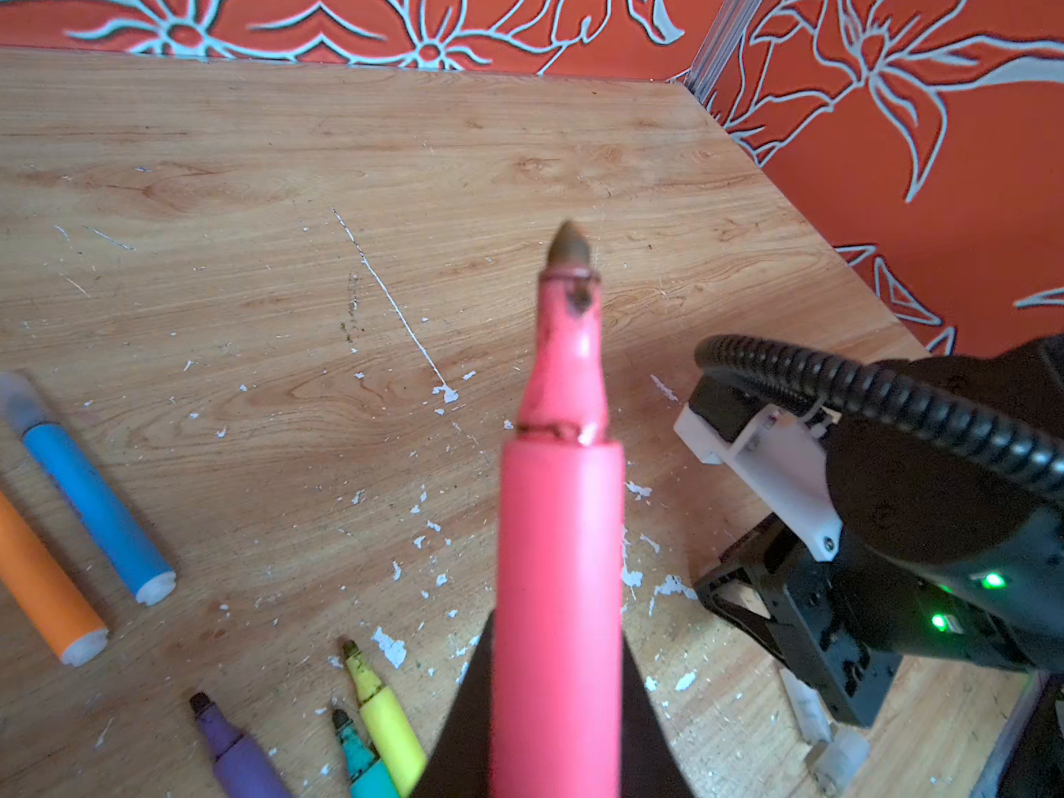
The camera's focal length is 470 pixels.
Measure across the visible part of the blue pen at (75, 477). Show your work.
Actual size ≈ 13.7 cm
Edges: (0, 374), (164, 597)
Apparent size = √((164 - 0)² + (597 - 374)²) = 277 px
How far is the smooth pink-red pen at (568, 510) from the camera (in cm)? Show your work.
Actual size ≈ 1.5 cm
Edges: (500, 509), (623, 512)
Apparent size = √((623 - 500)² + (512 - 509)²) = 123 px
Distance from the camera = focal length × actual size / apparent size = 470 × 1.5 / 123 = 5.7 cm
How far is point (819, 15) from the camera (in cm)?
62.7
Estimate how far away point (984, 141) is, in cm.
52.5
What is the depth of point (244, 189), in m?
0.353
